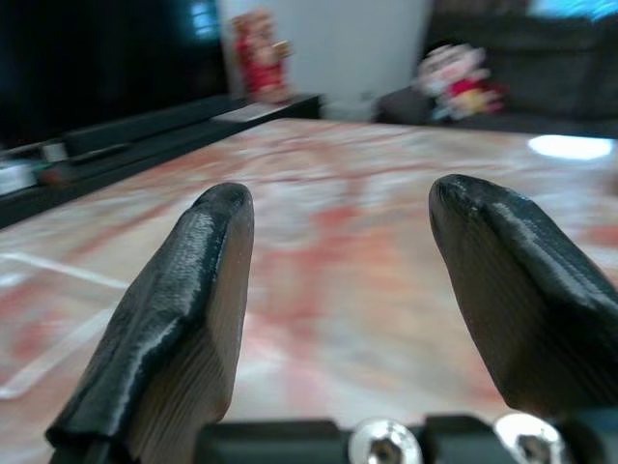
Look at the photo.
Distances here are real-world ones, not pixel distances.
Distance (pixel [405, 359], pixel [437, 200])	7.5 inches
pixel [80, 341] to pixel [62, 245] straight line	7.5 inches
pixel [62, 245]/pixel [405, 359] farther from lens	pixel [62, 245]
pixel [343, 377] distance from lens	9.7 inches
pixel [80, 341] camera depth	11.4 inches
pixel [437, 200] range from camera	3.6 inches
